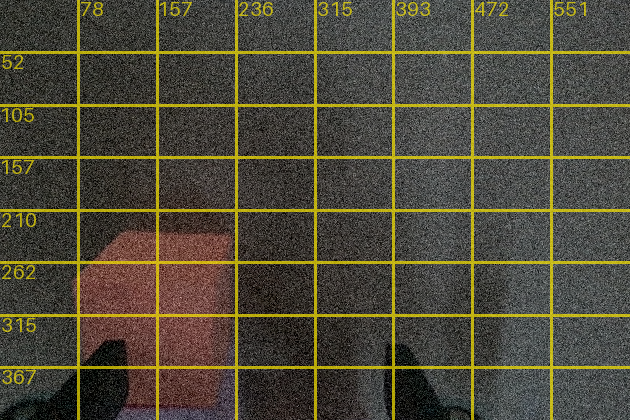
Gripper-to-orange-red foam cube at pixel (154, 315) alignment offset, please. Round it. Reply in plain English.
The sideways and vertical offset from the gripper's axis to the orange-red foam cube at pixel (154, 315) is 4 centimeters to the left and 1 centimeter up.
